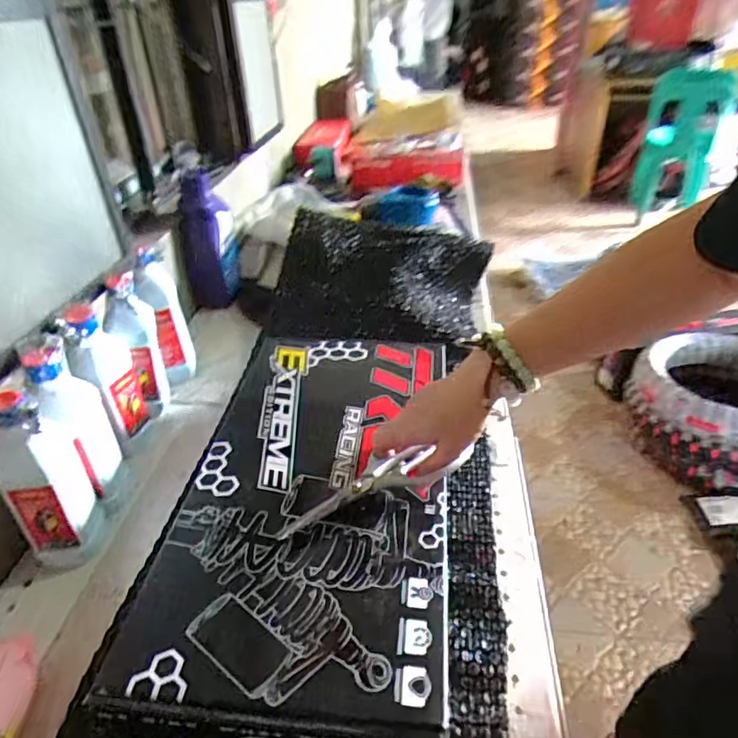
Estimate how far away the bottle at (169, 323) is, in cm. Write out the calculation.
Edge pixels: (140, 248), (189, 378)
Actual size across the view ≈ 19.7 cm
Size in pixels = √((189 − 140)² + (378 − 248)²) = 139 px
Focal length ≈ 550 px
Distance from the camera = focal length × actual size / size in pixels = 550 × 19.7 / 139 = 77.9 cm
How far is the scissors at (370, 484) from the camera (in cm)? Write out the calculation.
Edge pixels: (284, 527), (470, 456)
Actual size across the view ≈ 18.2 cm
Size in pixels = √((470 − 284)² + (527 − 456)²) = 199 px
Distance from the camera = focal length × actual size / size in pixels = 550 × 18.2 / 199 = 50.3 cm
